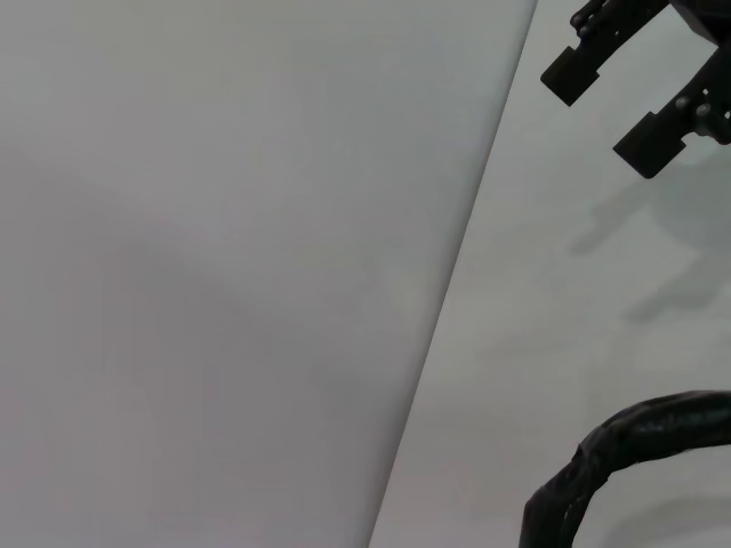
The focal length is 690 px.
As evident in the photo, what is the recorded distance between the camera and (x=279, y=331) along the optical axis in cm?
39.2

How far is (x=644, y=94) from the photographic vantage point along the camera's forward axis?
501mm

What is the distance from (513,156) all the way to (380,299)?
18.2 centimetres

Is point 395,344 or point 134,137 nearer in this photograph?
point 134,137

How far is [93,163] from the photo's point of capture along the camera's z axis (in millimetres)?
313

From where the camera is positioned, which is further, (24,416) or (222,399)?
(222,399)

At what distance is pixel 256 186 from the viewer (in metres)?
0.382

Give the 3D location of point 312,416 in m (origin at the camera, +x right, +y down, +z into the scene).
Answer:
(-0.027, 0.082, 0.409)

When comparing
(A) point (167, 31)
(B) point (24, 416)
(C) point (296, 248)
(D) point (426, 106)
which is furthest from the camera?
(D) point (426, 106)

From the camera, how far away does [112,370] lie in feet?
1.039

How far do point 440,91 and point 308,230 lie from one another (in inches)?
7.13

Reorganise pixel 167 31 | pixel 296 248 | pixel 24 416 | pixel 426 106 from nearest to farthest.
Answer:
pixel 24 416 < pixel 167 31 < pixel 296 248 < pixel 426 106

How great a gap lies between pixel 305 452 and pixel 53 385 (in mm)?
156

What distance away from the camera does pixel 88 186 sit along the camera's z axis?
12.26 inches

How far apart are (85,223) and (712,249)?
334 mm

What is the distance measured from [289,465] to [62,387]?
0.465 ft

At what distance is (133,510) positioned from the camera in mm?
322

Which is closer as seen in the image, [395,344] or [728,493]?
[728,493]

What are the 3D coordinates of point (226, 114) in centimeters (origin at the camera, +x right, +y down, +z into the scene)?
(-6.9, -8.6, 36.8)

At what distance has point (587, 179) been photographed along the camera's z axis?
491mm

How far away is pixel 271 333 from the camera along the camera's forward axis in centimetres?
38.7

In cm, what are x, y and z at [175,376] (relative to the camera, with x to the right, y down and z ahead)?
(-8.9, 4.8, 34.1)

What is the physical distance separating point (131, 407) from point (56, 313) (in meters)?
0.056
